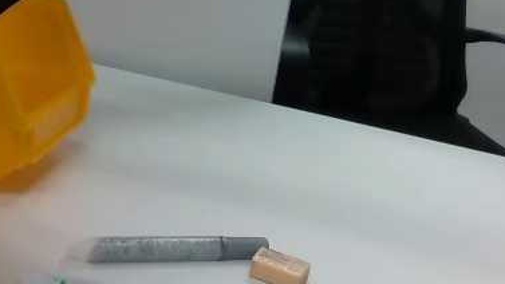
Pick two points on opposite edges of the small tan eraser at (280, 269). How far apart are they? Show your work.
Actual span ≈ 3.4 cm
Edge pixels: (252, 260), (307, 279)
Span in pixels = √((307 − 252)² + (279 − 260)²) = 58 px
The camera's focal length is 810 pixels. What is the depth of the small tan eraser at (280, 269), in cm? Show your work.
Depth = focal length × actual span ÷ span in pixels = 810 × 3.4 ÷ 58 = 47.5 cm
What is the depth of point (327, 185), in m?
0.659
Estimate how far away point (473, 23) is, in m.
2.354
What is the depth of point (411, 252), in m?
0.563
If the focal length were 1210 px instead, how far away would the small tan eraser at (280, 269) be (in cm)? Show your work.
Depth = focal length × actual span ÷ span in pixels = 1210 × 3.4 ÷ 58 = 70.9 cm
